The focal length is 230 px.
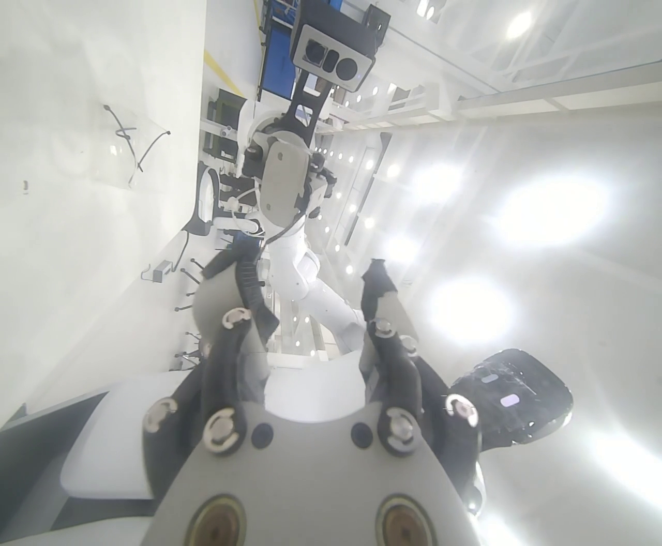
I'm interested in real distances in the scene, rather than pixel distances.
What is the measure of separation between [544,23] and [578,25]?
46.4cm

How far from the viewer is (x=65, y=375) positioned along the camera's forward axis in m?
1.303

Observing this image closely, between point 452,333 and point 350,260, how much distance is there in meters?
2.906

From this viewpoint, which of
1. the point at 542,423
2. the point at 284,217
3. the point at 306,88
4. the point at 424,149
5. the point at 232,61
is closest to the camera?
the point at 284,217

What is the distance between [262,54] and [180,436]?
6.700m

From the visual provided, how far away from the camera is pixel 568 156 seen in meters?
3.067

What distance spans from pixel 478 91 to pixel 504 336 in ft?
14.295

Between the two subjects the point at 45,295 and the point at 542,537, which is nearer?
the point at 45,295

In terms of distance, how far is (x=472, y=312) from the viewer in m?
3.616

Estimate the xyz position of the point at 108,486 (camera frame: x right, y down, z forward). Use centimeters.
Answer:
(-24.4, 25.0, 26.8)

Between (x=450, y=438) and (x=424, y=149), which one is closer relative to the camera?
(x=450, y=438)

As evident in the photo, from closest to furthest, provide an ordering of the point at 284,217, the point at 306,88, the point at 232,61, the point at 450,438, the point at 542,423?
the point at 450,438 → the point at 284,217 → the point at 306,88 → the point at 542,423 → the point at 232,61

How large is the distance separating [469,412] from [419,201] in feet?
17.326

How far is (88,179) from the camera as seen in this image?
0.274m

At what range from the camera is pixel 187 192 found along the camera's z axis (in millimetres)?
636

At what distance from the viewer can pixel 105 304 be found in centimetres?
35.6

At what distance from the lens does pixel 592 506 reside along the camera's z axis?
2371 millimetres

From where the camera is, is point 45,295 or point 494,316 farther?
point 494,316

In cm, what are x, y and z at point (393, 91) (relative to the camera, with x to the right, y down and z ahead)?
(173.4, -411.6, 529.8)

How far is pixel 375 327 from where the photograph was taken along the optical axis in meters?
0.091

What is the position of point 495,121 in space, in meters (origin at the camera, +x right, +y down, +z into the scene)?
(2.986, -2.530, 3.897)

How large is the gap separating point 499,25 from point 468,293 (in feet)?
14.646

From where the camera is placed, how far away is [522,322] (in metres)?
3.124
